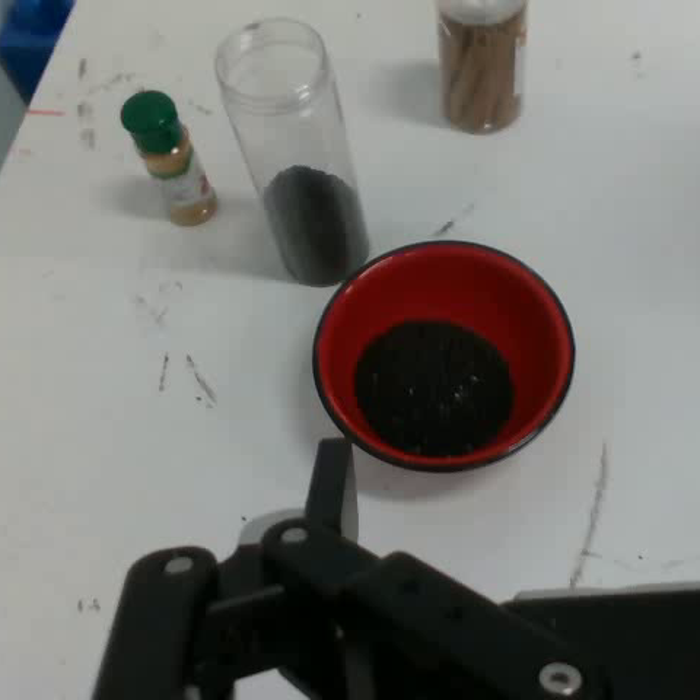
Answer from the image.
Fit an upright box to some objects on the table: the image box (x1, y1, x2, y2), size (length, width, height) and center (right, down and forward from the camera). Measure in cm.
red bowl: [314, 241, 575, 472]; [15.0, 14.6, 6.0]; [5.9, 1.2, 54.1] cm

